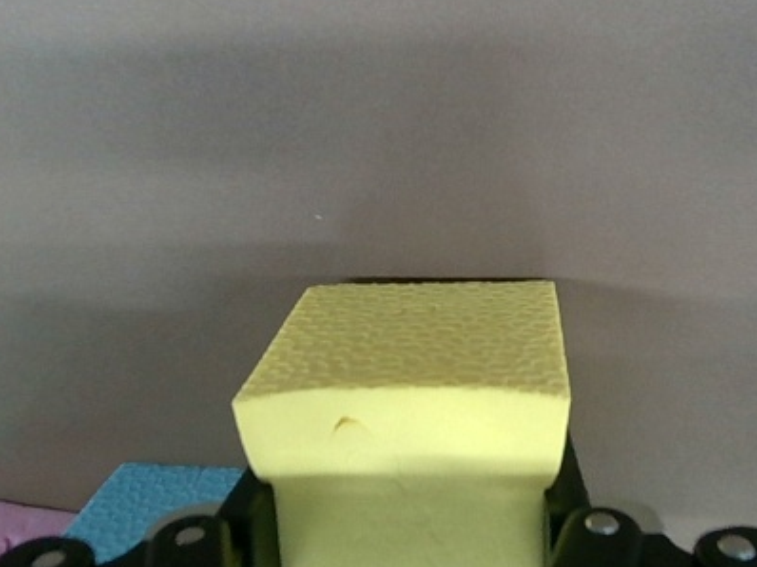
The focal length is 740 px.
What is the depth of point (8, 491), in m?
0.229
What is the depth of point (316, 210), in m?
0.185
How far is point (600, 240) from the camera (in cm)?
17.8
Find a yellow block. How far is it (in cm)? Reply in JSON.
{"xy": [400, 415], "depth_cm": 12.4}
